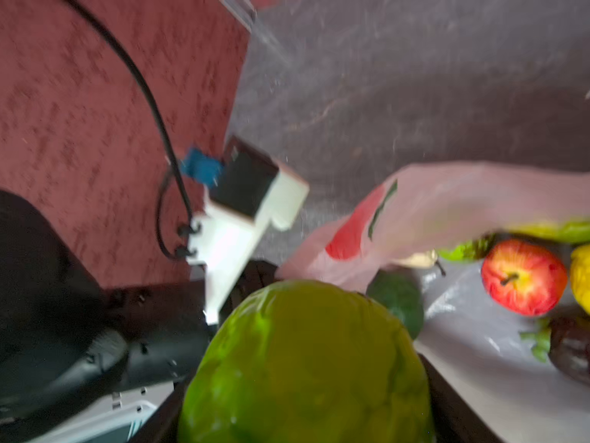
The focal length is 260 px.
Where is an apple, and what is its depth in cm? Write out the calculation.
Pixel: (523, 273)
Opposite edges: (507, 308), (539, 246)
Apparent size = √((539 - 507)² + (308 - 246)²) = 70 px
Real size ≈ 6.2 cm
Distance = focal length · real size / apparent size = 260 · 6.2 / 70 = 23.0 cm
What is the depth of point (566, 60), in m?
0.294
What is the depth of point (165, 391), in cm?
33.8
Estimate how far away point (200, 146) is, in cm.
69.0
